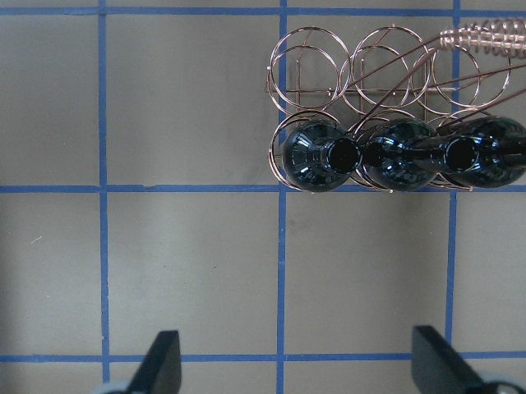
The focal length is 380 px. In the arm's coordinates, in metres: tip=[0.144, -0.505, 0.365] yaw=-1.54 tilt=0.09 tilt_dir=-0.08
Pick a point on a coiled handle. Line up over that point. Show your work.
Coiled handle: at (501, 37)
Spot straight below the gripper: (272, 239)
Offset right in the image ≈ 0.115 m
Offset up in the image ≈ 0.143 m
Image right, in the arm's axes = (cos(yaw), sin(yaw)) = (cos(-1.54), sin(-1.54)) = (0.031, -1.000)
Image up, in the arm's axes = (-sin(yaw), cos(yaw)) = (1.000, 0.031)
Move = offset right × image right + offset up × image up = 0.115 × (0.031, -1.000) + 0.143 × (1.000, 0.031) = (0.147, -0.111) m
Goal = tip + move = (0.144, -0.505) + (0.147, -0.111) = (0.291, -0.616) m
Length of the move = √(0.147² + (-0.111)²) = 0.184 m
Lined up to begin with (within 0.02 m)? 0.184 ≥ 0.02, so no
